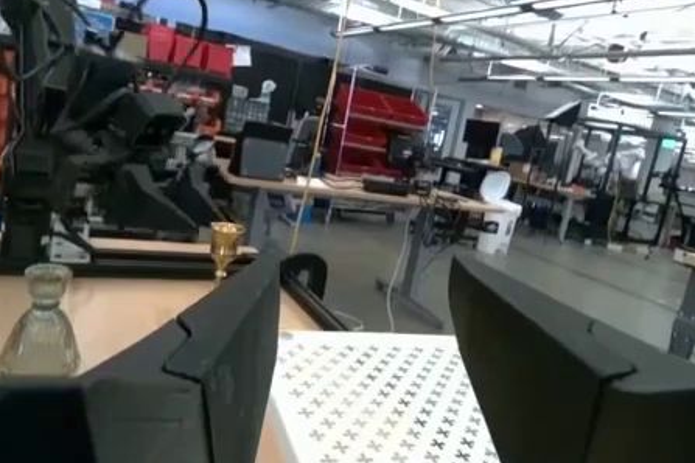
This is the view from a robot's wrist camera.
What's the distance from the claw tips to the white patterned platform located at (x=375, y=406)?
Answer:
around 6.6 inches
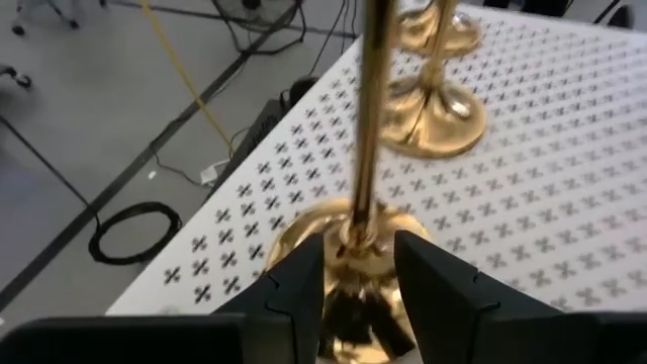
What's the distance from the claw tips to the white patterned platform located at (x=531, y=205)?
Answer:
around 3.3 inches
